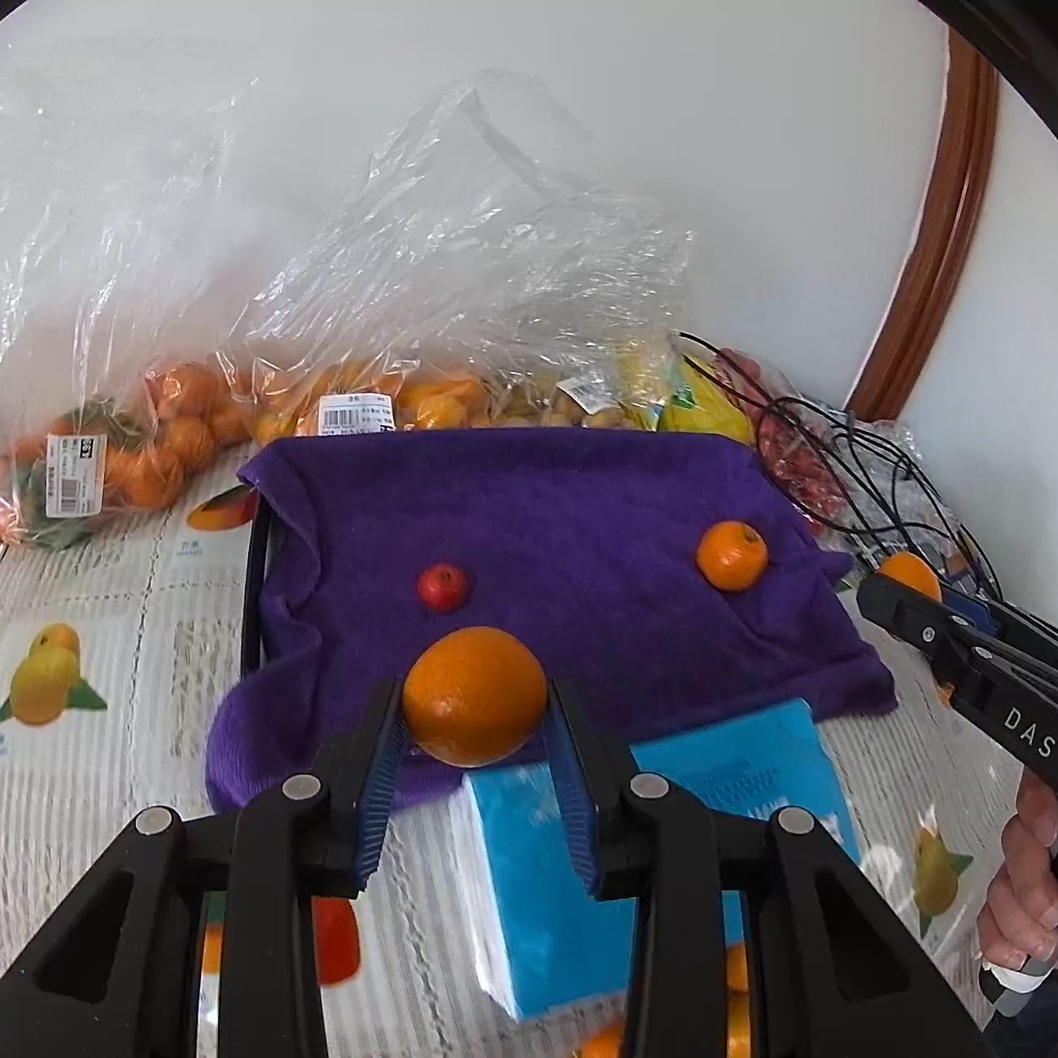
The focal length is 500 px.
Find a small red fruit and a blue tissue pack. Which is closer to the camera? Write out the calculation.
Small red fruit: pixel (443, 588), depth ≈ 24.1 cm
Blue tissue pack: pixel (570, 936), depth ≈ 11.5 cm
Comparison: 11.5 < 24.1
Closer: blue tissue pack
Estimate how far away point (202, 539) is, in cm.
26.4
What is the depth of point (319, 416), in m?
0.30
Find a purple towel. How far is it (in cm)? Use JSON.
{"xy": [563, 522], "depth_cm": 30.2}
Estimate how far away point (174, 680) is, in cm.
20.8
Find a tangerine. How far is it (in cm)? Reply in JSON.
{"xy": [732, 556], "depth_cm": 26.3}
